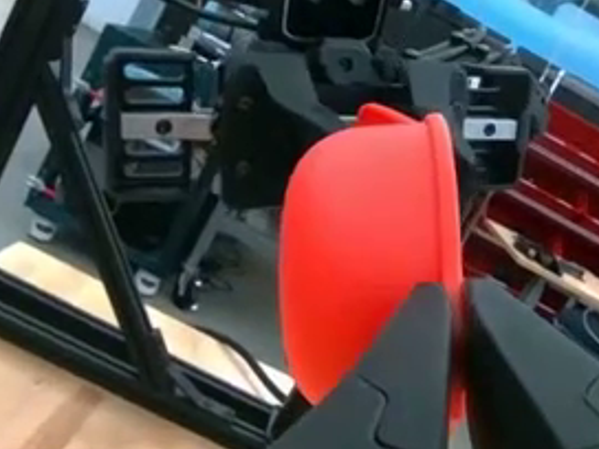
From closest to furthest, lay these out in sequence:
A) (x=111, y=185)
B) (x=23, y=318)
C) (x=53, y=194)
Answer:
(x=111, y=185) → (x=23, y=318) → (x=53, y=194)

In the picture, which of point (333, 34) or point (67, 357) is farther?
point (67, 357)

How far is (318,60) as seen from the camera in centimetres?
28.1

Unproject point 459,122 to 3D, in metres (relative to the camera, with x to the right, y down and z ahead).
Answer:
(0.058, -0.037, 0.251)

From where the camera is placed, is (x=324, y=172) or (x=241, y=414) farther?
(x=241, y=414)

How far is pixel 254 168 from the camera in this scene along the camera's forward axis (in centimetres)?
25.8

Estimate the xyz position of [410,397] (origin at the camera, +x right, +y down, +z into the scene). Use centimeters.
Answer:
(1.1, 1.6, 6.8)

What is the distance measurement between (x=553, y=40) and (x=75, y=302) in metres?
4.602

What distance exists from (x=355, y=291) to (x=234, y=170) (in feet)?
0.484

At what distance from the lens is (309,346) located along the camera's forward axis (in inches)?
4.89

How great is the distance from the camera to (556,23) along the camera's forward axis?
15.300ft

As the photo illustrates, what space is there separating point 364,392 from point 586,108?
4.879m

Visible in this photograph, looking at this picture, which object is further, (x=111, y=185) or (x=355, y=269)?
(x=111, y=185)

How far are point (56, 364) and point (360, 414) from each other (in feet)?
2.058

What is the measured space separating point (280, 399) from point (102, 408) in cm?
18.0

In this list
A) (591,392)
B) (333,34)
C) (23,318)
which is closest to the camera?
(591,392)

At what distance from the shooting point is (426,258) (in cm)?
11.3

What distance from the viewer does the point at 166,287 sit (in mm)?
2805

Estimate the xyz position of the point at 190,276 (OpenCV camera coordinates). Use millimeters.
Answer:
(-411, 197, 2836)

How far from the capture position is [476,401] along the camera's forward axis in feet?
0.281

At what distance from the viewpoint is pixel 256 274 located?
11.221 ft

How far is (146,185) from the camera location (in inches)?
10.70
